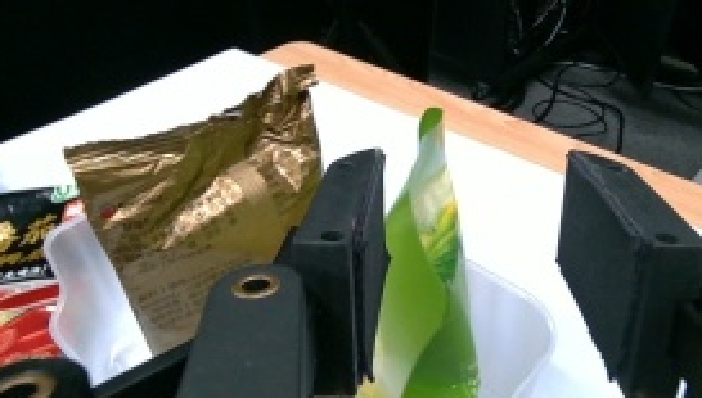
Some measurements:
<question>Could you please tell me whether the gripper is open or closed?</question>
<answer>It is open.</answer>
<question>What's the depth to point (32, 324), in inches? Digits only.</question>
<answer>13.3</answer>
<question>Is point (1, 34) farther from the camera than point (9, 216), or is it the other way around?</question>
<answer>point (1, 34)</answer>
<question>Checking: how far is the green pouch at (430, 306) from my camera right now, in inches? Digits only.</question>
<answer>5.3</answer>
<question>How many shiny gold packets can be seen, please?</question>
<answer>There is one shiny gold packet.</answer>
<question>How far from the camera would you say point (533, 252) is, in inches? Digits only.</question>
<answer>15.0</answer>
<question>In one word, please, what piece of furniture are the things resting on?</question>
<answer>Table</answer>
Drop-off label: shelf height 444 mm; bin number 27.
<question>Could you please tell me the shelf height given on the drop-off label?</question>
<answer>444 mm</answer>
